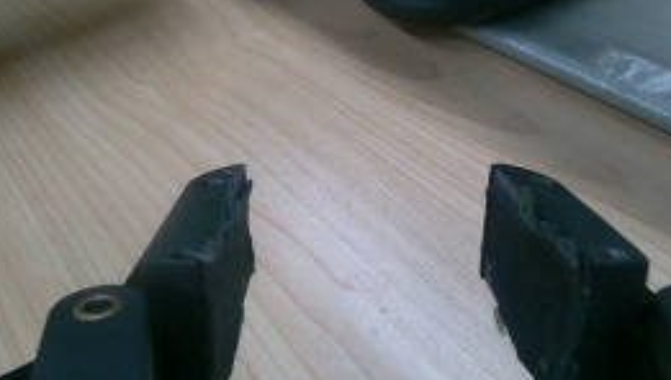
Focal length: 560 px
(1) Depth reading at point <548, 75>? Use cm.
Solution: 23 cm
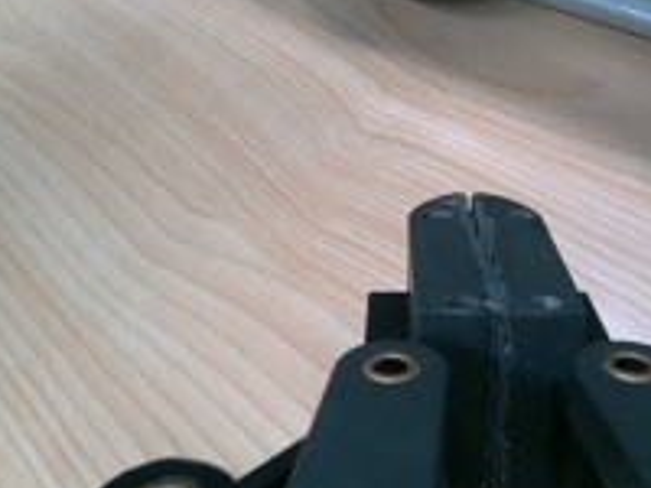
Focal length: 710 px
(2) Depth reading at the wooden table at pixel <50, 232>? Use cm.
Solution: 24 cm
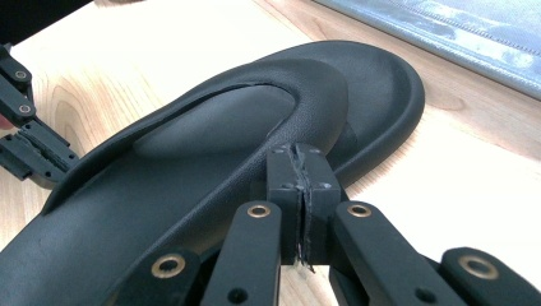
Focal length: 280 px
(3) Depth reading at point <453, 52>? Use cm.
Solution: 18 cm
